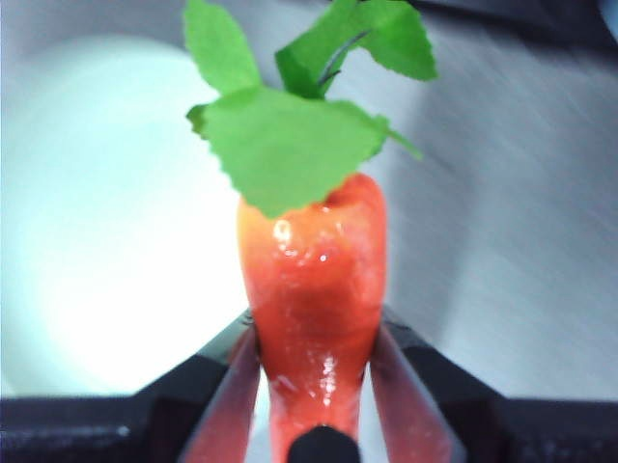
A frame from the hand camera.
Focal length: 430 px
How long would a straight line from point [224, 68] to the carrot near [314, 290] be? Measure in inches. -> 2.3 inches
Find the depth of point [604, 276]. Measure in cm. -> 19.8 centimeters
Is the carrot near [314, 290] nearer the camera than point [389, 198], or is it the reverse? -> the carrot near [314, 290]
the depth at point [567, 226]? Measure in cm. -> 20.2 centimeters
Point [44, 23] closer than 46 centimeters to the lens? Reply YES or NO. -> YES
